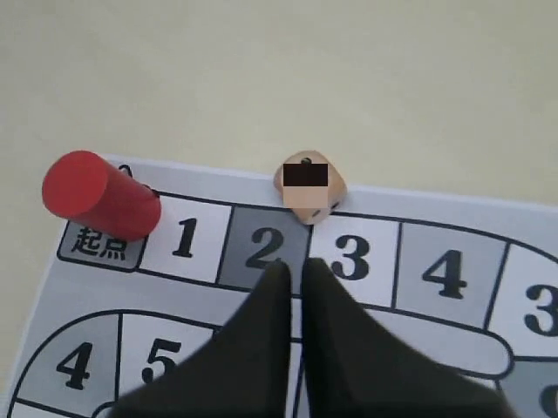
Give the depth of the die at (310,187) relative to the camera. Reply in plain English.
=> The die at (310,187) appears at a camera distance of 20.8 centimeters.
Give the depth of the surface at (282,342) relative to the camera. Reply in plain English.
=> The surface at (282,342) appears at a camera distance of 7.9 centimeters.
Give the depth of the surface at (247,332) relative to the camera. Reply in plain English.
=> The surface at (247,332) appears at a camera distance of 7.9 centimeters.
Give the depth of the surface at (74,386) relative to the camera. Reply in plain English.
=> The surface at (74,386) appears at a camera distance of 22.9 centimeters.
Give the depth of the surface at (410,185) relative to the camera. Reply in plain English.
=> The surface at (410,185) appears at a camera distance of 22.9 centimeters.
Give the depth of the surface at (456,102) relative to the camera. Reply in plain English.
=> The surface at (456,102) appears at a camera distance of 24.1 centimeters.
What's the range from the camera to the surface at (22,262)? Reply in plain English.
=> The distance between the lens and the surface at (22,262) is 25.9 centimeters.
